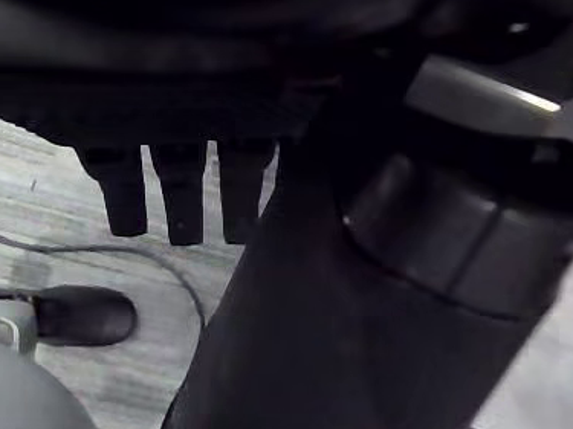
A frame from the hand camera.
Find the real distance, not the image one, between point 408,176 and point 214,133. 49 mm
Find the real distance, not the image one, between point 112,69 and point 69,284. 583 mm
Find the real distance, not the image one, between point 401,174 and point 543,408. 589 mm
Could you estimate how far point 401,174 is from the camera? 45 mm
Tell me how far into the scene point 136,351 sits, measured from the camera. 598 mm
How far back from the lens is point 214,133? 85 mm
